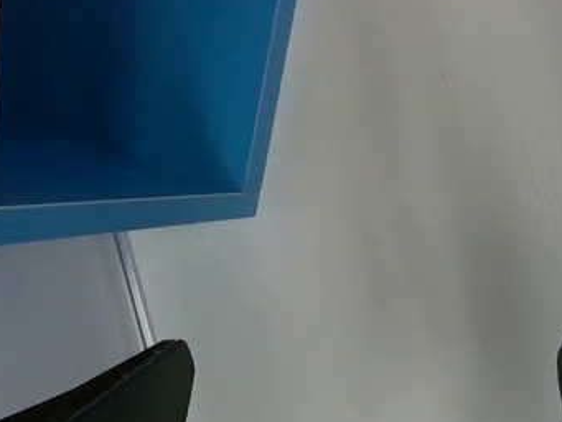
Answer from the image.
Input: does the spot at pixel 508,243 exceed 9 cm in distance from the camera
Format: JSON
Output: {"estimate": true}
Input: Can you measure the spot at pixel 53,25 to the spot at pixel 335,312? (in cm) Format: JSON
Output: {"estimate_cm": 20.5}
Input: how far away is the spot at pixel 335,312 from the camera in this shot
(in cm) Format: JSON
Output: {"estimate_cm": 28.0}
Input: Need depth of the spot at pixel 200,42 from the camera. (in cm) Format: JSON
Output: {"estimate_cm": 29.6}
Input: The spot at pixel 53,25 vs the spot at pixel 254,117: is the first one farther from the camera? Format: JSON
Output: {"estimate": true}
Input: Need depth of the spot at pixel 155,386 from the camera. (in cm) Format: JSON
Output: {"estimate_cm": 12.9}
